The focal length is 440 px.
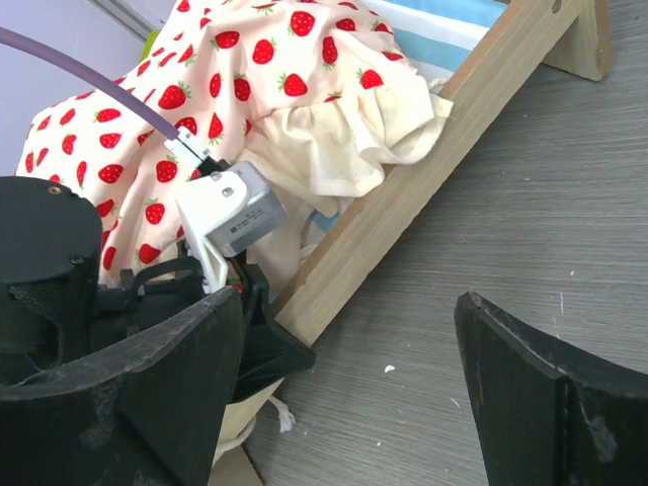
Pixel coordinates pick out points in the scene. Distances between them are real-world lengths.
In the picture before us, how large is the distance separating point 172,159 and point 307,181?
99mm

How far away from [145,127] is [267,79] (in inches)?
3.53

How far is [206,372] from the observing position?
117mm

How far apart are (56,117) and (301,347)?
272mm

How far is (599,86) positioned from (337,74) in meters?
0.233

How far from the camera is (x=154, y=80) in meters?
0.312

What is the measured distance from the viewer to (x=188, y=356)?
0.106 metres

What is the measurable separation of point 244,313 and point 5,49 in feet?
2.366

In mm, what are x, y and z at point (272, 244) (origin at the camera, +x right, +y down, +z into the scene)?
(-35, 1, 310)

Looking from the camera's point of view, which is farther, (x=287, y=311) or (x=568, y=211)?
(x=568, y=211)

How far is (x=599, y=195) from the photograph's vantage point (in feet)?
1.081

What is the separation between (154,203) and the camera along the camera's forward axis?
32.4 centimetres

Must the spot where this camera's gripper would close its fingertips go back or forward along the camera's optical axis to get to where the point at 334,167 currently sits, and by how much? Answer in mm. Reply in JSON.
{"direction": "forward", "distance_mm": 140}

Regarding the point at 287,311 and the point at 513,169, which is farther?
the point at 513,169

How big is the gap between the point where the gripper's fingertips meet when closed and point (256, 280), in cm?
12.1

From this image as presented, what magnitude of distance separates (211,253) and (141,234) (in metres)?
0.114

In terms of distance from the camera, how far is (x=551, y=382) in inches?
2.96

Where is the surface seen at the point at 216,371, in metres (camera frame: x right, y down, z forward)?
(-0.030, 0.036, 0.126)

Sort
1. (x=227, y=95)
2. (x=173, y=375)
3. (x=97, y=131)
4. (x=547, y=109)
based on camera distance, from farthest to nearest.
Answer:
(x=547, y=109) > (x=97, y=131) > (x=227, y=95) > (x=173, y=375)

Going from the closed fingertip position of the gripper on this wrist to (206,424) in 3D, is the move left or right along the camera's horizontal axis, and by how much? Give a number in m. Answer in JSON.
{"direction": "left", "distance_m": 0.039}

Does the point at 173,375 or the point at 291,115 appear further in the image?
the point at 291,115

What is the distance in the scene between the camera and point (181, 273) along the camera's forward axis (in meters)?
0.278

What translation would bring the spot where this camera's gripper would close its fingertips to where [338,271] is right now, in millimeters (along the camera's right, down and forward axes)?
(3, 1, 165)

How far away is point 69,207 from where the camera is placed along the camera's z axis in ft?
0.631

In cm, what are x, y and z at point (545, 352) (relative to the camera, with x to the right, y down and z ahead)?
(4.6, 2.3, 8.7)

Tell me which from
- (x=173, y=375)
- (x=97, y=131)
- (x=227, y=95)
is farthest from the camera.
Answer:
(x=97, y=131)

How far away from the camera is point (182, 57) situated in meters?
0.305
